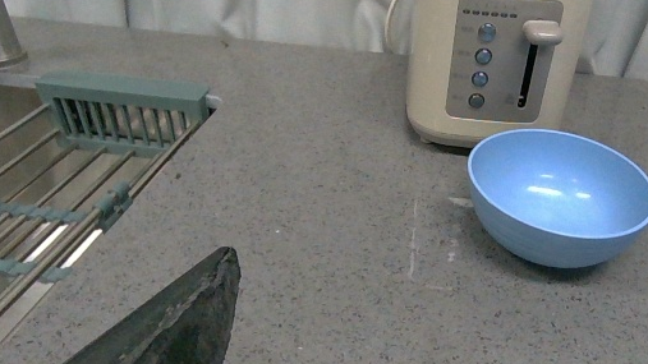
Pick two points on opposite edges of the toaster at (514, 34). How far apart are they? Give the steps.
True size ≈ 14.5 cm
Edges: (413, 26), (581, 40)
Size in pixels = √((581 - 413)² + (40 - 26)²) = 169 px
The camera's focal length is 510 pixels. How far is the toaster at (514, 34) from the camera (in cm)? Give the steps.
Depth = focal length × true size / size in pixels = 510 × 14.5 / 169 = 43.8 cm
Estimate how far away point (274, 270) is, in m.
0.358
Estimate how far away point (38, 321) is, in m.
0.313
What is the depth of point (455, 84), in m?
0.451
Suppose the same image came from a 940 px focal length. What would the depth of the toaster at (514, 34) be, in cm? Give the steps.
Depth = focal length × true size / size in pixels = 940 × 14.5 / 169 = 80.7 cm
